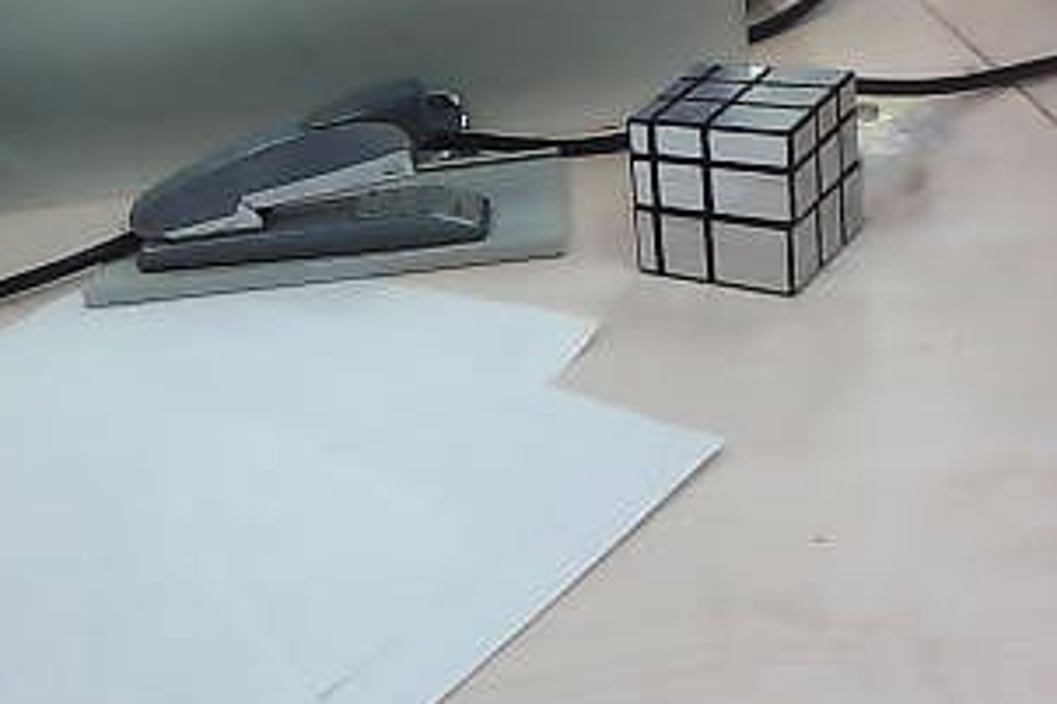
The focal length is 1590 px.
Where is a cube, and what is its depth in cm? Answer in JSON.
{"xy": [747, 148], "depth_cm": 51.0}
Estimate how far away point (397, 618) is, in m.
0.396
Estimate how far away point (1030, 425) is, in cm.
43.0
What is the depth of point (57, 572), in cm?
44.1
